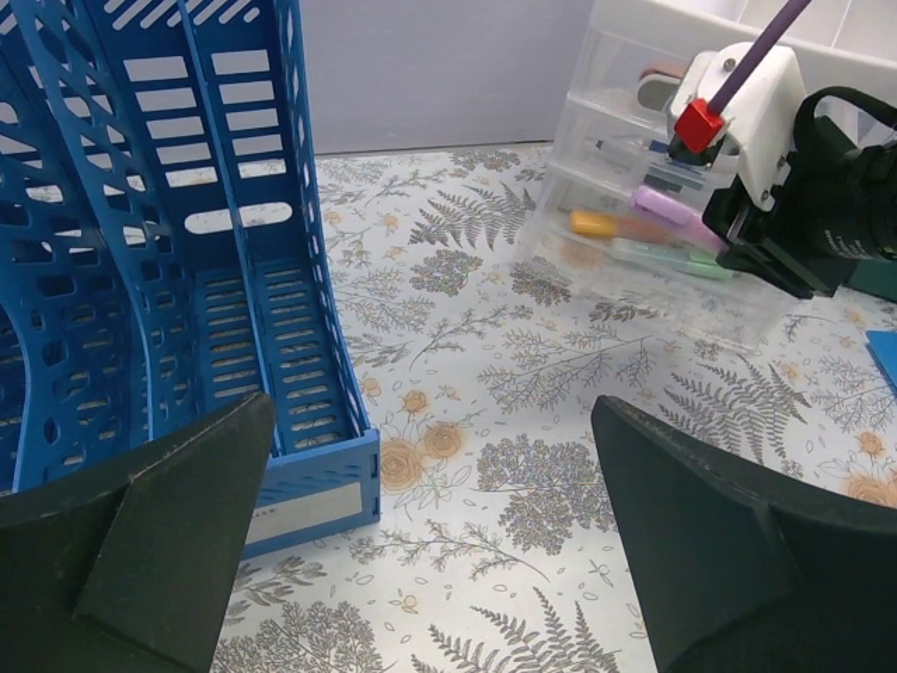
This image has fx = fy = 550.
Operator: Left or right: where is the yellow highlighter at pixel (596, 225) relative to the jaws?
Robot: Right!
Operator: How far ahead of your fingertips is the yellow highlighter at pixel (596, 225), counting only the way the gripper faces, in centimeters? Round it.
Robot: 35 cm along the approach axis.
